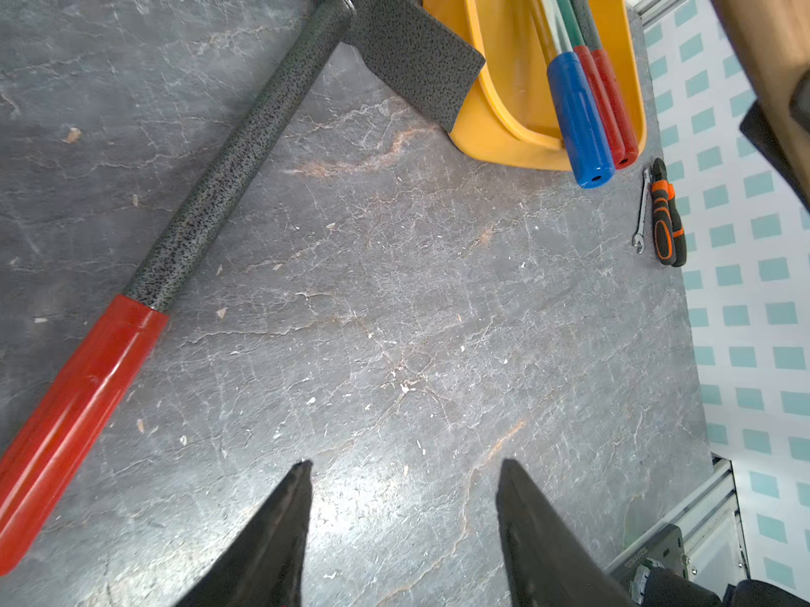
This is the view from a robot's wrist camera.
Prompt: If this image were projected onto a see-through screen, is the wooden handle near x=788, y=36 on the left or right for viewers behind the screen?
Response: left

Prompt: If the gripper traveled in a straight line from the camera to each object, which trip would be shorter, the blue handle near x=582, y=131 or the red grip near x=113, y=350?
Response: the red grip

Prompt: In a horizontally mirrored copy of this shot, the wooden handle near x=788, y=36 sits on which side of the red grip near x=113, y=350, right or left?
Response: left

Prompt: If the gripper swept sideways toward the blue handle near x=582, y=131, which of its sides, left or right, would the gripper reach last, as seen from the camera?
Response: right

Prompt: Would the NumPy slice img[:, img.shape[1] // 2:] include the speckled dark shaft near x=177, y=251?
Response: no

Prompt: Reading the camera's view from left to right, is the gripper reached before the speckled dark shaft near x=177, y=251?
Response: no

